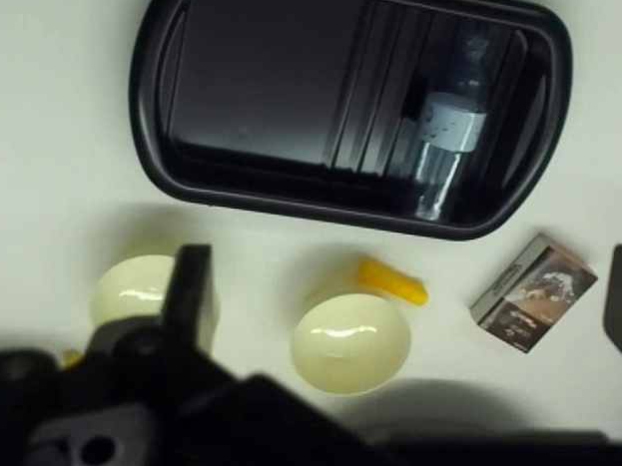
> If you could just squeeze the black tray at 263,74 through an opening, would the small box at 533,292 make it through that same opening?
yes
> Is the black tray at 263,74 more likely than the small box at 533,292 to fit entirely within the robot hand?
no
